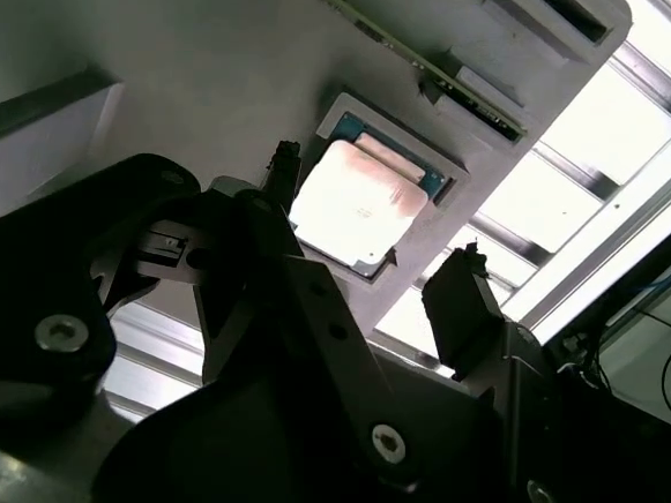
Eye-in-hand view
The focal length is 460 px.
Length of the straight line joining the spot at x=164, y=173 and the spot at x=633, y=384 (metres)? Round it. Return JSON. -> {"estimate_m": 1.48}
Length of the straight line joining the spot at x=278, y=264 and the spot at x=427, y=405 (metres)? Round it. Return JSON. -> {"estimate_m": 0.04}
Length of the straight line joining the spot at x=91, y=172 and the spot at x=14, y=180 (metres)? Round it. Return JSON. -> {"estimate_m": 0.06}
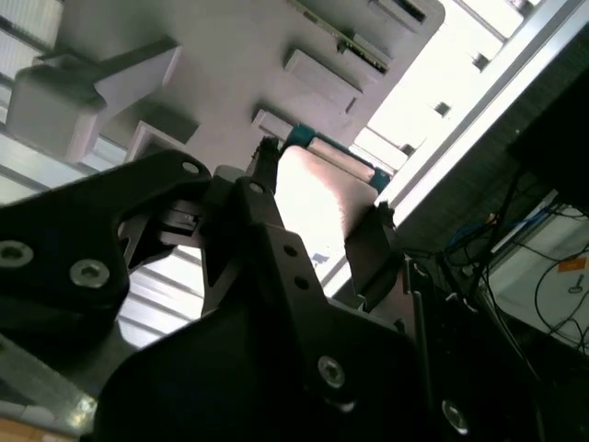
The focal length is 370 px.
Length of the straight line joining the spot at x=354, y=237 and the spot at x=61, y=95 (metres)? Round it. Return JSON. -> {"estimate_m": 0.12}
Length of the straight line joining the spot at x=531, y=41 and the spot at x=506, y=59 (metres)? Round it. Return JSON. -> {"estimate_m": 0.02}
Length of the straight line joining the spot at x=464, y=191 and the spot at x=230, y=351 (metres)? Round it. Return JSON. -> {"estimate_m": 1.34}
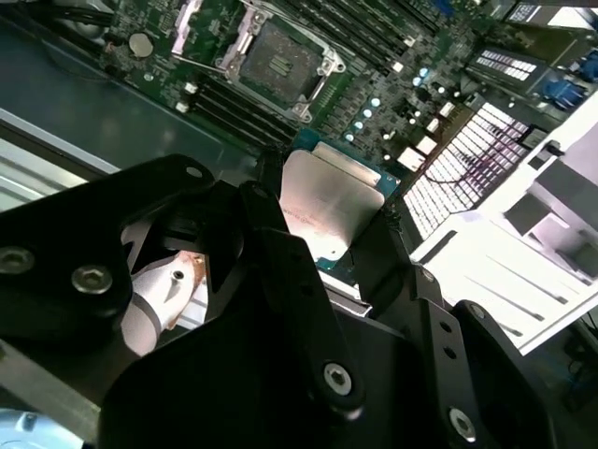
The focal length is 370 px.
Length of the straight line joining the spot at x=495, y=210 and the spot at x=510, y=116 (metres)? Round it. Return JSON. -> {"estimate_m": 0.09}
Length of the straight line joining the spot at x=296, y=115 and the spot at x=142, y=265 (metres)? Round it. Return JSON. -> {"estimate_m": 0.29}
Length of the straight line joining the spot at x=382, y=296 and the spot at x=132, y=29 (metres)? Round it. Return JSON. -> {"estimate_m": 0.33}
